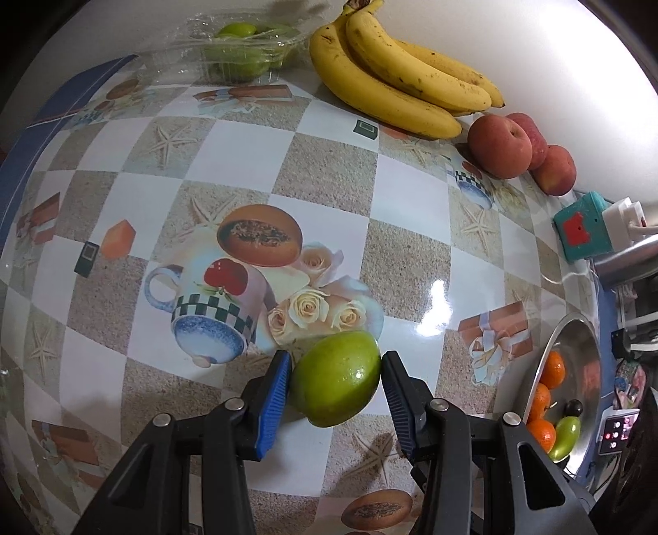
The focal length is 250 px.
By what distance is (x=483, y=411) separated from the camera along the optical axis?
6.18 inches

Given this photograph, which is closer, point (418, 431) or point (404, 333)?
point (418, 431)

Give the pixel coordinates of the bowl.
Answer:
(576, 329)

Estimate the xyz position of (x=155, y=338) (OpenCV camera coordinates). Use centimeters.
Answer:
(-10.4, 2.9, 12.0)

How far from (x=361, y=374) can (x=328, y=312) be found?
0.160 ft

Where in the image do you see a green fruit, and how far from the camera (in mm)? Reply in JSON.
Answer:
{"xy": [335, 381], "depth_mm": 103}

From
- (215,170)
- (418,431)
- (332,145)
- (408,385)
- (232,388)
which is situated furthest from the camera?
(332,145)

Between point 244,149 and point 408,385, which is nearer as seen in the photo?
point 408,385

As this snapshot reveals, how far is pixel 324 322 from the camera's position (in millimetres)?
145

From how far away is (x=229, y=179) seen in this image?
0.489 ft

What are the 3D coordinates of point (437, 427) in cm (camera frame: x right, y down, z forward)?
(3.3, 4.4, 6.7)

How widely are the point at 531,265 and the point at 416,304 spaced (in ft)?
0.519

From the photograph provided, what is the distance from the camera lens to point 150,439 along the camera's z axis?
52 mm

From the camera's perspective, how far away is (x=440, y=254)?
0.172 meters

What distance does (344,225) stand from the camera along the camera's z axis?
0.160 meters

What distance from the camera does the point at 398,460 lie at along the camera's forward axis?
5.35 inches

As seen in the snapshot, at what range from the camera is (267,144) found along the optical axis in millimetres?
160

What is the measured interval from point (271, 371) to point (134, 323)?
3.88 inches

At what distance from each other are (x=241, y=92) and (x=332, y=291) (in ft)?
0.666
